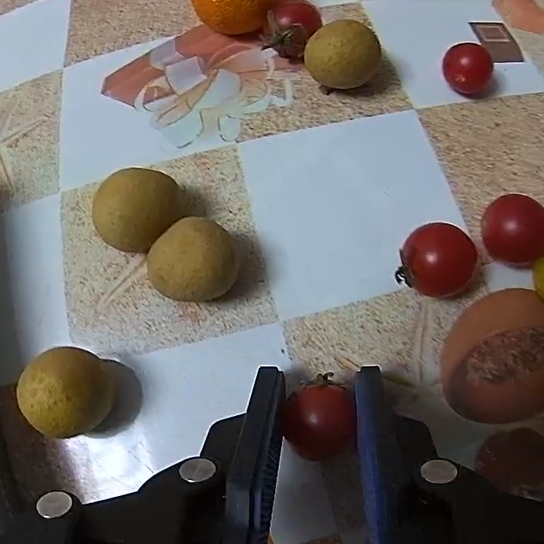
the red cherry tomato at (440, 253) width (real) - 0.022 meters.
